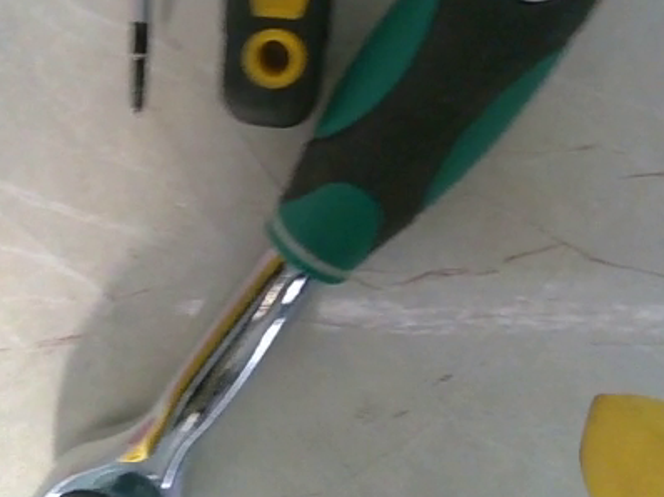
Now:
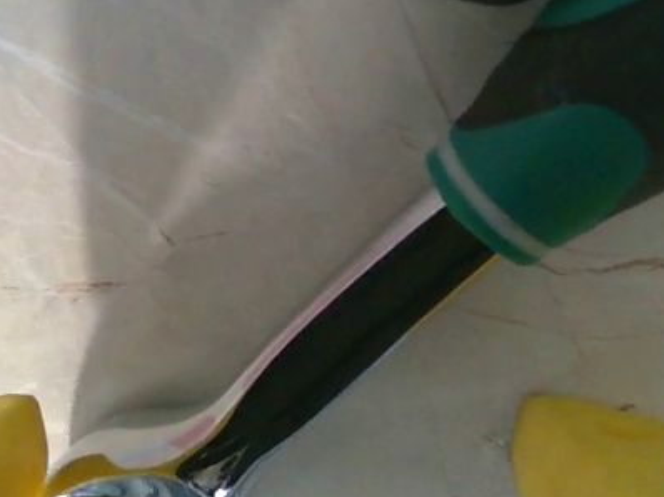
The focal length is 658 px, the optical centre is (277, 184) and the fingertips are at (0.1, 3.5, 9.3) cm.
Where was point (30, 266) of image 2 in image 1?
[14, 331]
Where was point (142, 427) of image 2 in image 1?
[105, 437]
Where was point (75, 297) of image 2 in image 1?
[49, 350]
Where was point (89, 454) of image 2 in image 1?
[68, 462]
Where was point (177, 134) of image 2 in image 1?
[107, 225]
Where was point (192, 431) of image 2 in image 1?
[140, 432]
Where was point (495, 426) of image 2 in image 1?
[361, 405]
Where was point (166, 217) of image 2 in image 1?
[107, 283]
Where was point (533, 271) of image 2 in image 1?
[355, 288]
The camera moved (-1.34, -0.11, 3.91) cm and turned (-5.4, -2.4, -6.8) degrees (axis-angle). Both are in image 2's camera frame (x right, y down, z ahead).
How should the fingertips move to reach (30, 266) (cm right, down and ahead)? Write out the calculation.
In image 1: (14, 331)
Lens distortion: small
Without the rotation = (14, 331) rotated by (5.4, 2.4, 6.8) degrees = (37, 236)
Shift in y = 236 - 266 = -30 px
Pixels from centre = 236 - 184 = 52 px
Depth = (focal length * move down - pixels from centre * move ahead) / shift = (658 * (-0.11) - 52 * 3.91) / (-30) = (-72.38 - 203.32) / (-30) = -275.7 / (-30) = 9.2 cm
Right of the camera = (x - centre x) * depth / focal length = (30 - 277) * 9.2 / 658 = -3.5 cm
Down from the camera = (y - centre y) * depth / focal length = (266 - 184) * 9.2 / 658 = 1.1 cm
Offset = (right, down, depth) - fingertips = (-3.5, 1.1, 9.2) - (0.1, 3.5, 9.3) = (-3.6, -2.4, -0.1) cm
Between the fingers? no
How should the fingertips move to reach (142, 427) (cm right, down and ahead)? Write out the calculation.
In image 1: (105, 437)
Lens distortion: small
Without the rotation = (105, 437) rotated by (5.4, 2.4, 6.8) degrees = (115, 347)
Shift in y = 347 - 427 = -80 px
Pixels from centre = 347 - 184 = 163 px
Depth = (focal length * move down - pixels from centre * move ahead) / shift = (658 * (-0.11) - 163 * 3.91) / (-80) = (-72.38 - 637.33) / (-80) = -709.71 / (-80) = 8.9 cm
Right of the camera = (x - centre x) * depth / focal length = (142 - 277) * 8.9 / 658 = -1.8 cm
Down from the camera = (y - centre y) * depth / focal length = (427 - 184) * 8.9 / 658 = 3.3 cm
Offset = (right, down, depth) - fingertips = (-1.8, 3.3, 8.9) - (0.1, 3.5, 9.3) = (-1.9, -0.2, -0.4) cm
Between the fingers? yes
